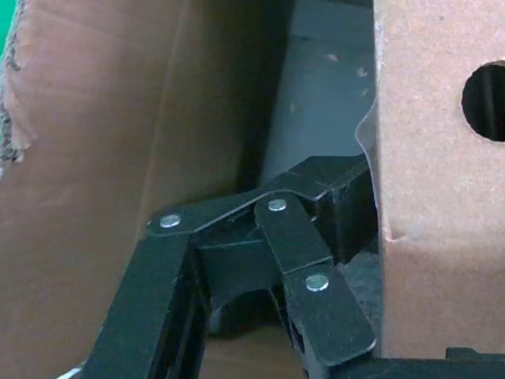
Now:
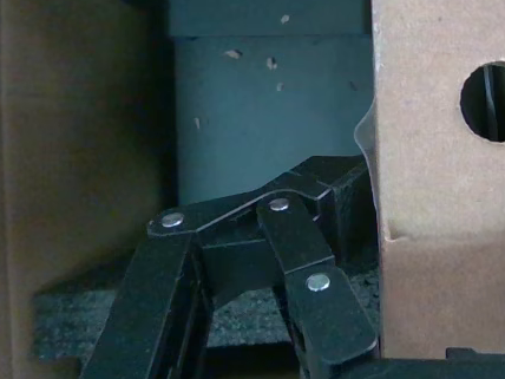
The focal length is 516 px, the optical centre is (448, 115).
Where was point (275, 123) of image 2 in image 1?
[355, 121]
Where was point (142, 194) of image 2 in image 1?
[234, 157]
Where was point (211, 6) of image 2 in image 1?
[327, 16]
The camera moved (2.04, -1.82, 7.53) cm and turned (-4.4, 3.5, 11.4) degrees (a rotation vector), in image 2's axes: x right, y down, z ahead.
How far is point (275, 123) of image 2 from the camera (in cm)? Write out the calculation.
In image 1: (355, 121)
Lens distortion: small
Without the rotation = (355, 121) rotated by (4.4, -3.5, -11.4) degrees = (321, 103)
Parallax in x = 321 − 275 = 46 px
Pixels from centre = 321 − 448 = -127 px
Depth = (focal length × move right − pixels from centre × move ahead) ÷ parallax = (516 × 2.04 − (-127) × 7.53) ÷ 46 = (1052.64 − (-956.31)) ÷ 46 = 2008.95 ÷ 46 = 43.7 cm
